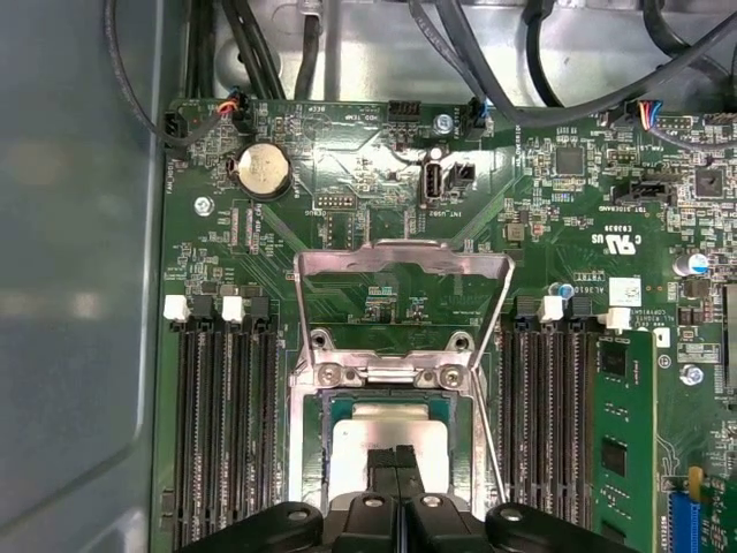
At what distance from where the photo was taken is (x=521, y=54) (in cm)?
20.0

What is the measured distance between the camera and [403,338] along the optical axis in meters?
0.18

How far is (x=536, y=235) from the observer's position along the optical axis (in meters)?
0.18

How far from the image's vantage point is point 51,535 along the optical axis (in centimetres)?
12.1

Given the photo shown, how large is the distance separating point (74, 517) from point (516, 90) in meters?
0.22

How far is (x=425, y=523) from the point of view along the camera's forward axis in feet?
0.32

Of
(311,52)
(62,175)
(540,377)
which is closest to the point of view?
(62,175)

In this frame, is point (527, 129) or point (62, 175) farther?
point (527, 129)

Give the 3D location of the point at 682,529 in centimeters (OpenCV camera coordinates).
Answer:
(12.0, 9.5, 17.2)

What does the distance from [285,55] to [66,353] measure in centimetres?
15.0

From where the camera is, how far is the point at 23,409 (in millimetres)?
110

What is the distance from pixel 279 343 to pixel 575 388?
0.12m

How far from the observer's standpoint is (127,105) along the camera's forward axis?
15.5 cm

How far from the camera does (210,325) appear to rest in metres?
0.16

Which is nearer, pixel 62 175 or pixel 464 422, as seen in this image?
pixel 62 175

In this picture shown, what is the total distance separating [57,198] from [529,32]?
0.19m

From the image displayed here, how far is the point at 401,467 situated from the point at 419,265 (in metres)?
0.07

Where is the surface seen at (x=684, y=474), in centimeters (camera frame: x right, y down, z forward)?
(12.6, 7.6, 17.8)

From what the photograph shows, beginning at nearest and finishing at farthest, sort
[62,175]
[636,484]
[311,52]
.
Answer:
[62,175] → [636,484] → [311,52]

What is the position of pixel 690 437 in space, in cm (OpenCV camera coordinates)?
(12.9, 6.2, 17.9)

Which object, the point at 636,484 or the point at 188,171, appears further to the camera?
the point at 188,171

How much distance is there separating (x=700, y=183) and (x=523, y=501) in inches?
5.76

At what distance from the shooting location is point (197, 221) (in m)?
0.18
